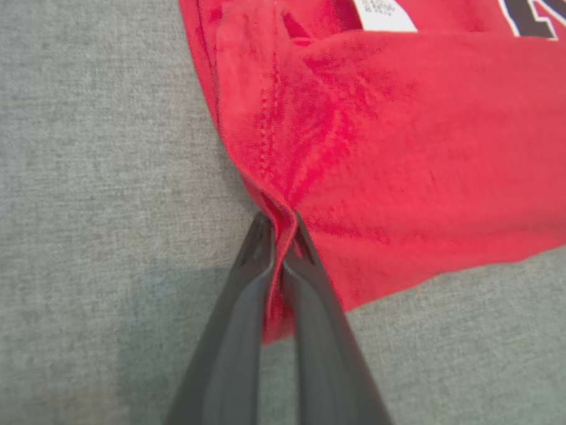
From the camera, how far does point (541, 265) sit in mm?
119

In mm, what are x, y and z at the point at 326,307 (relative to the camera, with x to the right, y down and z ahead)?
(10, 21, 69)

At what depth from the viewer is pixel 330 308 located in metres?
0.069

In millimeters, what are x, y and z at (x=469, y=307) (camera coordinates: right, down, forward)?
(65, 33, 108)

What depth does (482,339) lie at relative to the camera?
0.108 meters

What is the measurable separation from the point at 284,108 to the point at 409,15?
7.4cm

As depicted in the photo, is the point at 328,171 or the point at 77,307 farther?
the point at 328,171

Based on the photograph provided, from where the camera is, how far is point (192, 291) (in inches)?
3.47

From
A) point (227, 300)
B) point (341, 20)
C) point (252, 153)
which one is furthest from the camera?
point (341, 20)

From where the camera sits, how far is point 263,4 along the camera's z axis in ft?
0.300

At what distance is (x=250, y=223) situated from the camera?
0.094m

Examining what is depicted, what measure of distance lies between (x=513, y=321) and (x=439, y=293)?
0.033 meters

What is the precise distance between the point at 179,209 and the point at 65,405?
0.061 m

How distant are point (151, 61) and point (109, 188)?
4.4 centimetres

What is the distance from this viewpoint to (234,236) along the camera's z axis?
0.093 m

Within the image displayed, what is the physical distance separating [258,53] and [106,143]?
0.176 ft

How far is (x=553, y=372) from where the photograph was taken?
0.376 feet

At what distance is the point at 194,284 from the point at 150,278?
12 millimetres

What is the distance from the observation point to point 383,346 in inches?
3.92

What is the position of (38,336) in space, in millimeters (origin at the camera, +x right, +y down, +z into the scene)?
(-66, 34, 77)

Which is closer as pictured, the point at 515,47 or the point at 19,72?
the point at 19,72

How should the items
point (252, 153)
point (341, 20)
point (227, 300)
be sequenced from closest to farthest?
point (227, 300), point (252, 153), point (341, 20)

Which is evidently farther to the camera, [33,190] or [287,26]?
[287,26]
